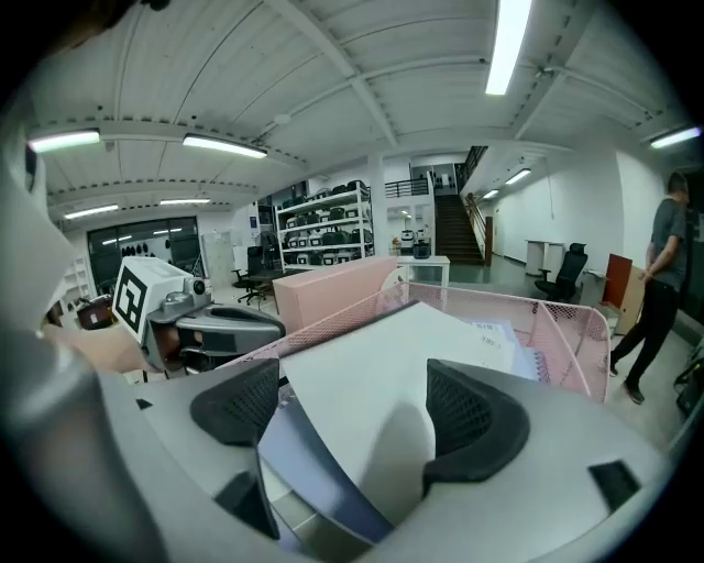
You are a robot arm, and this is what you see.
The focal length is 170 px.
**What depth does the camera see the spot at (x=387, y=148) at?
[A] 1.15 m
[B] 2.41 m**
[B]

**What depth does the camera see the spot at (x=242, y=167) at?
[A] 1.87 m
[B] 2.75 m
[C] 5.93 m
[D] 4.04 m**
[B]

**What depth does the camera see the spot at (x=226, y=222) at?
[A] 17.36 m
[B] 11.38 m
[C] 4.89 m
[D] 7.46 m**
[C]

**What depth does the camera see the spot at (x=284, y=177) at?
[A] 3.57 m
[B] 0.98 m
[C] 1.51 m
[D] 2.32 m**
[A]

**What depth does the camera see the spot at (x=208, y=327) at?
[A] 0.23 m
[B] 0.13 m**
[B]

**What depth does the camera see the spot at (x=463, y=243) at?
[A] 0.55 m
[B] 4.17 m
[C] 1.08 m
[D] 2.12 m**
[B]

